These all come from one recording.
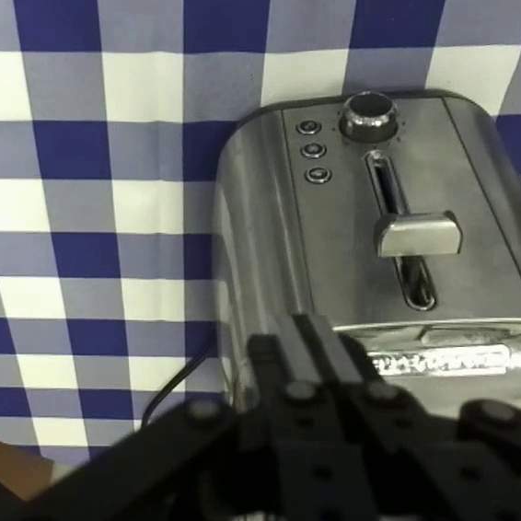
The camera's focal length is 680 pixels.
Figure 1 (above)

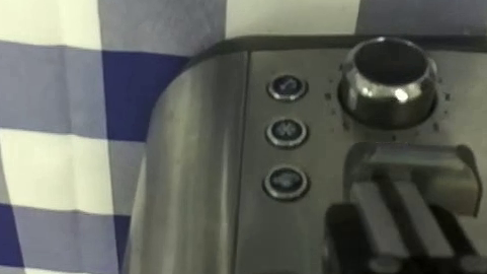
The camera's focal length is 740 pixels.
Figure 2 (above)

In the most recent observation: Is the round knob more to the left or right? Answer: right
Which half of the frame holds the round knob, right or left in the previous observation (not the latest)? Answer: right
